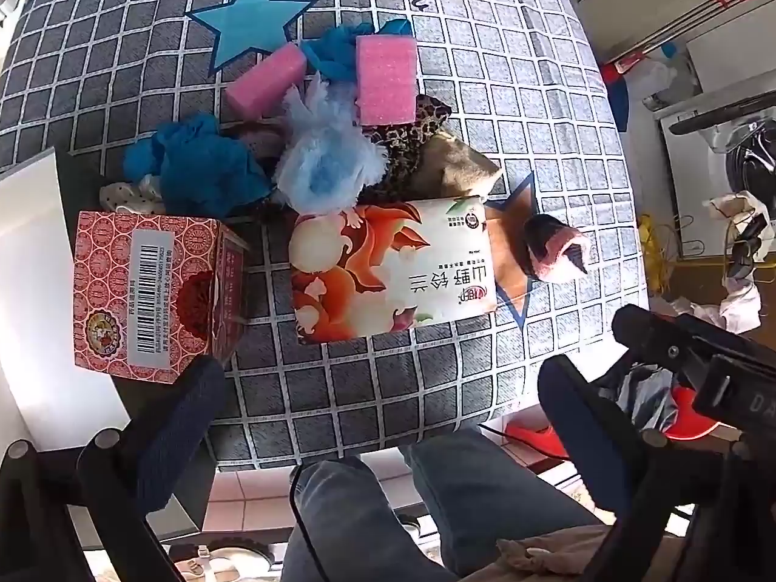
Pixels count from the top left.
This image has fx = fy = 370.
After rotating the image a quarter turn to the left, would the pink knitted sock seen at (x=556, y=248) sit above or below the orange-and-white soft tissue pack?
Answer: above
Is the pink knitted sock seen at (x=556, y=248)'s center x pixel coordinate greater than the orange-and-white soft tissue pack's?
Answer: yes
